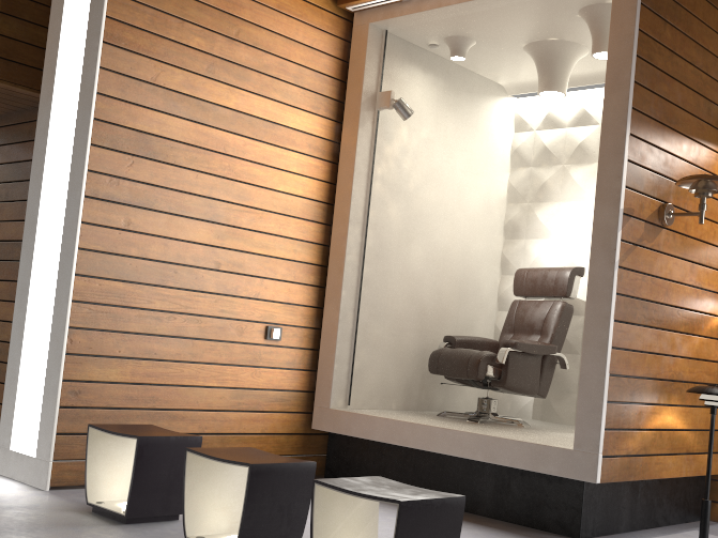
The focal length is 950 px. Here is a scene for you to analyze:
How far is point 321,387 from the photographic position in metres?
5.94

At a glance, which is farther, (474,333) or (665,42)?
(474,333)

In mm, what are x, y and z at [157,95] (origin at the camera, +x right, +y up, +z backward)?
(-1084, 934, -5141)

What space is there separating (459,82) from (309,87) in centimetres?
131

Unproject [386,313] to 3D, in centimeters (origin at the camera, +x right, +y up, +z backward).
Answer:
(18, -30, -624)

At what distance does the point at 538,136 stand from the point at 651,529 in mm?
3051

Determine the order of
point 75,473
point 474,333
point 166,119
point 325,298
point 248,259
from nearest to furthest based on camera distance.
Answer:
point 75,473
point 166,119
point 248,259
point 325,298
point 474,333

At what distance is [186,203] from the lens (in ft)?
17.4

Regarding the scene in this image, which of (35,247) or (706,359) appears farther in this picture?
(706,359)

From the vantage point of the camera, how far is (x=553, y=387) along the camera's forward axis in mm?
6720

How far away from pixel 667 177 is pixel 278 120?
2.28 m

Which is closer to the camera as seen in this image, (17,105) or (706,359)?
(706,359)

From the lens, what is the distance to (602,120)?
15.8ft

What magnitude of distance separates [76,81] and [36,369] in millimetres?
1517

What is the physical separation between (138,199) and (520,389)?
2593mm

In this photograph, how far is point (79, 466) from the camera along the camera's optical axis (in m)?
4.83

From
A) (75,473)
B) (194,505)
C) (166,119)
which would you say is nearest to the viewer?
(194,505)

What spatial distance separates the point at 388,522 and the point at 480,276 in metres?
2.64

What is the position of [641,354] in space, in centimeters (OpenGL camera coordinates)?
(146, -44, -487)

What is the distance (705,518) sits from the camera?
4.86 m

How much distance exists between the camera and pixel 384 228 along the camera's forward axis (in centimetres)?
621

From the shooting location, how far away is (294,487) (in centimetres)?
372

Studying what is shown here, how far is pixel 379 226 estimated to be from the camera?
6.17 metres
